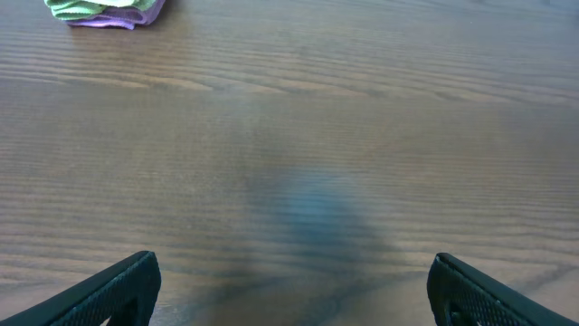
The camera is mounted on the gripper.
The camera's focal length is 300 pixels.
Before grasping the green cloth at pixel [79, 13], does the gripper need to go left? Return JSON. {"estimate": true}
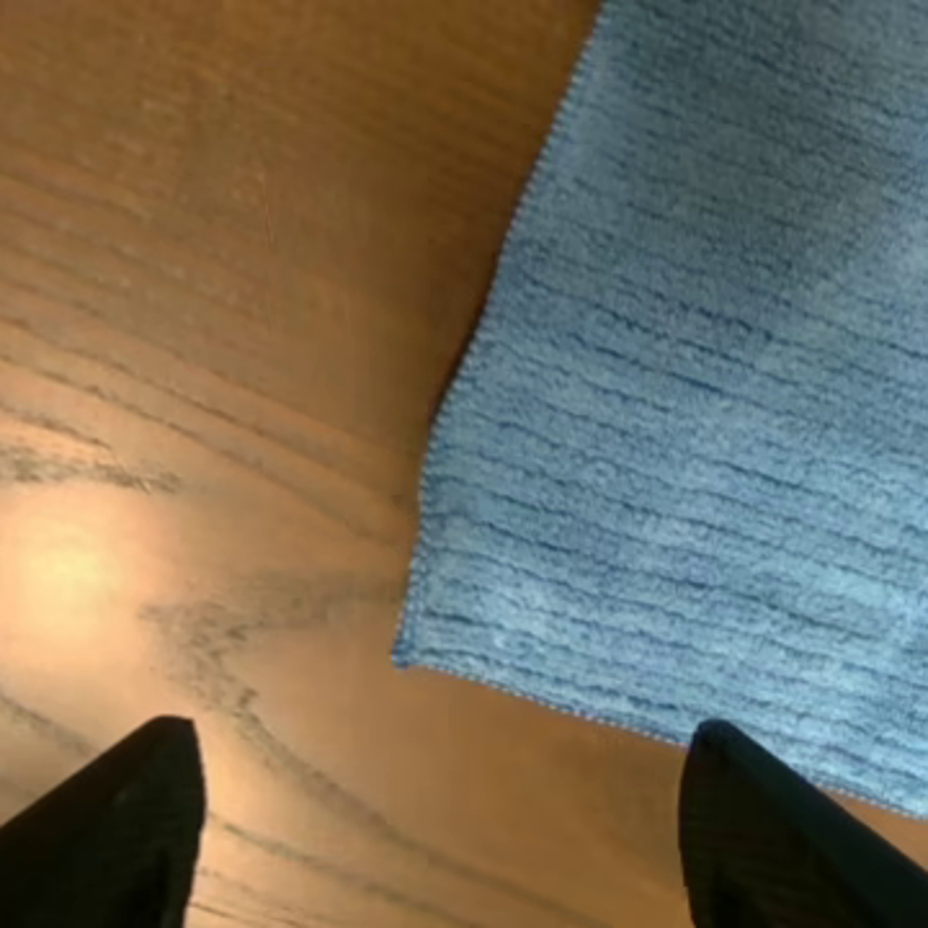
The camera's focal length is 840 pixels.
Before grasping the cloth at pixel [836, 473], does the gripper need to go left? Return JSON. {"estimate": false}
